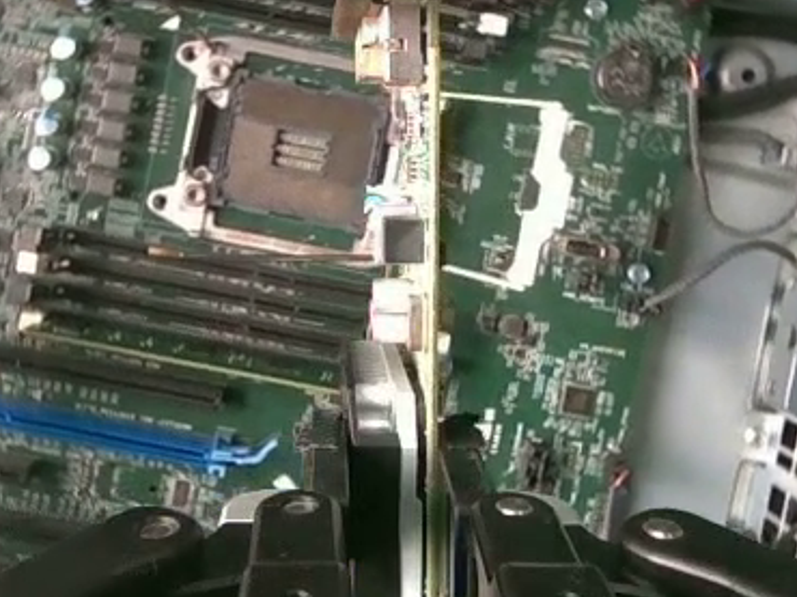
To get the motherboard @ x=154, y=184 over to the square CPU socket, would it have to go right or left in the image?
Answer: Right
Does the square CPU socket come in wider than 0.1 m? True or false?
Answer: False
